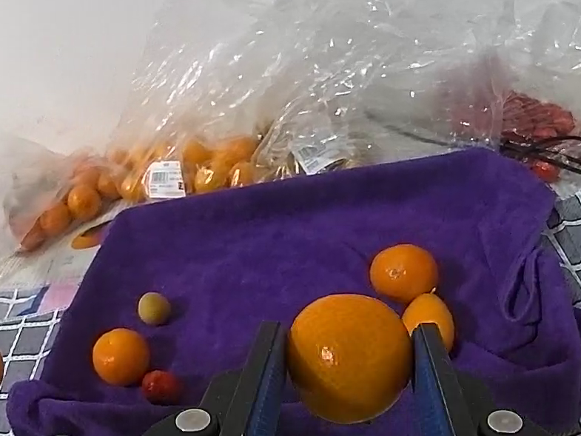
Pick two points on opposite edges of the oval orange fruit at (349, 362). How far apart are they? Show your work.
Real size ≈ 3.2 cm
Endpoints: (349, 294), (349, 423)
Size in the image = 423 − 294 = 129 px
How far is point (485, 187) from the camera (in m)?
0.335
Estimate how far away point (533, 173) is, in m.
0.334
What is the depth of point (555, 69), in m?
0.401
